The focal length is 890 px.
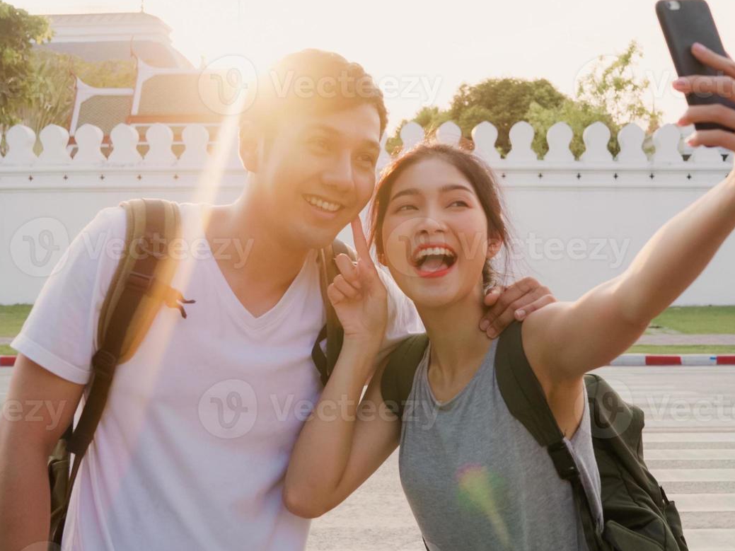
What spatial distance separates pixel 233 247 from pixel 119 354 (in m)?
0.35

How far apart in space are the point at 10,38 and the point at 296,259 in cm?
2336

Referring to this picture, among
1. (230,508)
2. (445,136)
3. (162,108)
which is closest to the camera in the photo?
(230,508)

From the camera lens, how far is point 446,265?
2.01 meters

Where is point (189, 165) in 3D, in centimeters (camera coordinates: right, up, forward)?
(-340, 210, 1715)

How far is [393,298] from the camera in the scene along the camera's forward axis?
224 cm

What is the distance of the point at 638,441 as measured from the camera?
2054 millimetres

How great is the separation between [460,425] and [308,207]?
0.58 metres

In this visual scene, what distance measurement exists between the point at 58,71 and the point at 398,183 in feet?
168

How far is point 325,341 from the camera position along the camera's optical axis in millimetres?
2086

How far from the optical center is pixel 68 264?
1.83 metres

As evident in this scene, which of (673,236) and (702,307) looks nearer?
(673,236)

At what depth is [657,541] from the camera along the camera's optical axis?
6.02 feet

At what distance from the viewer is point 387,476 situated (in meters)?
6.20

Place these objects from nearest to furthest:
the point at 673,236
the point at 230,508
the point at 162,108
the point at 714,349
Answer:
the point at 673,236
the point at 230,508
the point at 714,349
the point at 162,108

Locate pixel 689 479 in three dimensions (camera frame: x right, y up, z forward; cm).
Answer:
(214, -136, 594)

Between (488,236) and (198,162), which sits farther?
(198,162)

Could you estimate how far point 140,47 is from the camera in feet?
183

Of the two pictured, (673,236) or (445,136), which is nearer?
(673,236)

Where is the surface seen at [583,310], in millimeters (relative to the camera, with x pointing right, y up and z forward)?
(426, -70, 1763)

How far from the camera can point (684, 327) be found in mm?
14726

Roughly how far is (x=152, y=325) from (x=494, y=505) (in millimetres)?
817

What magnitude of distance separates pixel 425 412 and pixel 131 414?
64 centimetres
